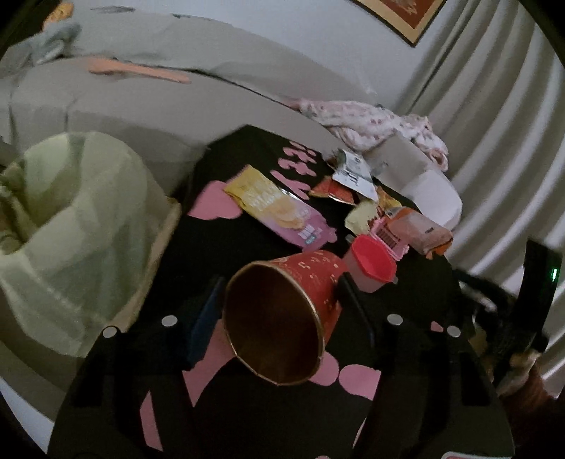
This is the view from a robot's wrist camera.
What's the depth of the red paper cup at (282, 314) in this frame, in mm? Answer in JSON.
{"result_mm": 133}

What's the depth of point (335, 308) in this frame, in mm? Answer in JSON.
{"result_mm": 109}

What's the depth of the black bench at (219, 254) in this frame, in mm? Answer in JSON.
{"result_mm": 196}

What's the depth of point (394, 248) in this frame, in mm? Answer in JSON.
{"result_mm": 295}

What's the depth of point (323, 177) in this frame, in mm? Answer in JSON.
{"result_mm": 407}

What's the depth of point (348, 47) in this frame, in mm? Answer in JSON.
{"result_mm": 895}

